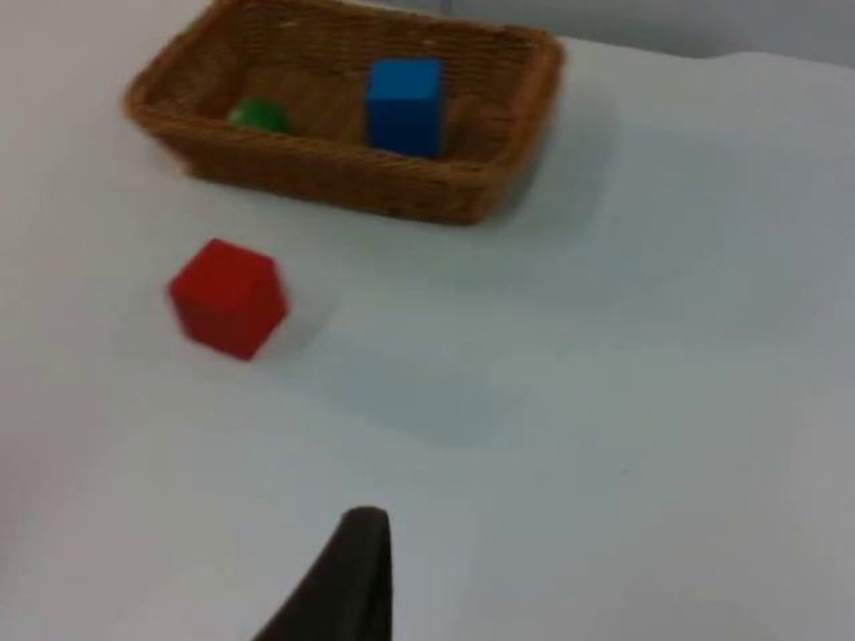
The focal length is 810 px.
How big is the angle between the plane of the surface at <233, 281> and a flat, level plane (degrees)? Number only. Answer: 0
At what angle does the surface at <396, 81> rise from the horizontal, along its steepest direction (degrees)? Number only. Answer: 1
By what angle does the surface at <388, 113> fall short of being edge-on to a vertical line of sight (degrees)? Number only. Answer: 3
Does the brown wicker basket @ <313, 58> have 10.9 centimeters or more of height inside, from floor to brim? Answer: no
